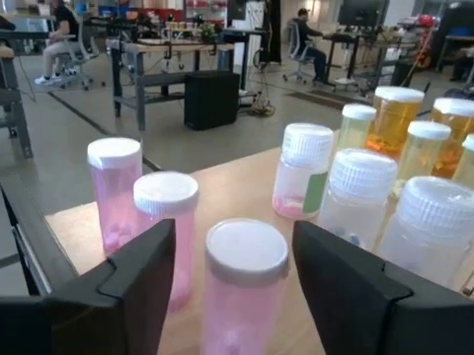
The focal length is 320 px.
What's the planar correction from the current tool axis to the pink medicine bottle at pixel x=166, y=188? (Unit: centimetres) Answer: left 2.9 cm, up 0.7 cm
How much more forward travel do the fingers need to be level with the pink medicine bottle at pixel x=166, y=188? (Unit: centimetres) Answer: ~2.5 cm
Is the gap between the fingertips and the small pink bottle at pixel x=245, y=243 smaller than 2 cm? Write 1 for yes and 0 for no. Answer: 1
